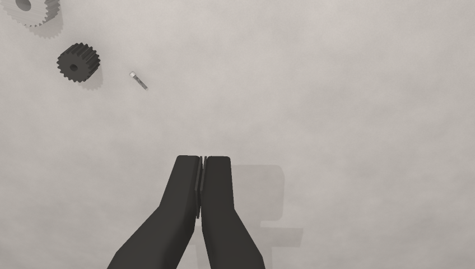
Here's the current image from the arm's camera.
The off-center distance of the gear located at [78, 62] from the gripper centerline is 10.2 centimetres to the left.
The distance from the fingertips to the bolt is 14.8 centimetres.
When pixel [462, 14] and the gear located at [30, 13] are compared by distance to the fingertips, the closer is the gear located at [30, 13].
Relative to my fingers, pixel [290, 235] is on my right.
Relative to the camera, the gear located at [78, 62] sits at a depth of 23.0 centimetres.
Pixel [311, 261] sits 32.3 centimetres from the gripper's fingertips.
